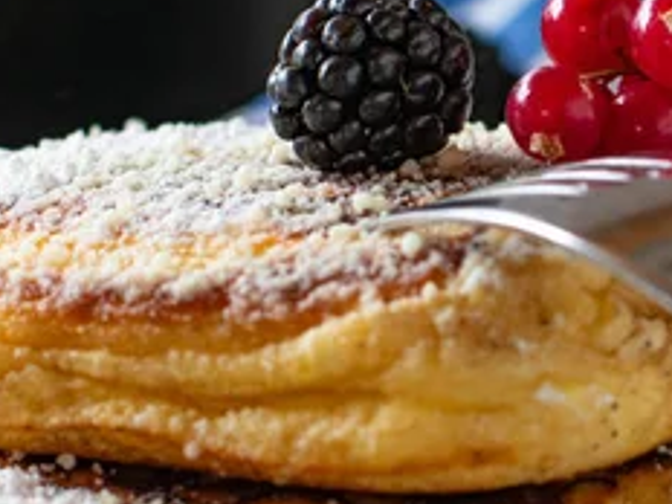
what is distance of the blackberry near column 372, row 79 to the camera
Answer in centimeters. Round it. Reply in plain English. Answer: The blackberry near column 372, row 79 has a depth from the camera of 34 centimeters.
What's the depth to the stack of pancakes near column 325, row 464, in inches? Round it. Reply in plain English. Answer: The z-distance from the camera to the stack of pancakes near column 325, row 464 is 12 inches.
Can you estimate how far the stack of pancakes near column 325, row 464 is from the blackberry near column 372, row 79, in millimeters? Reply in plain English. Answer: In the real scene, the blackberry near column 372, row 79 and the stack of pancakes near column 325, row 464 are separated by 46 millimeters, point to point.
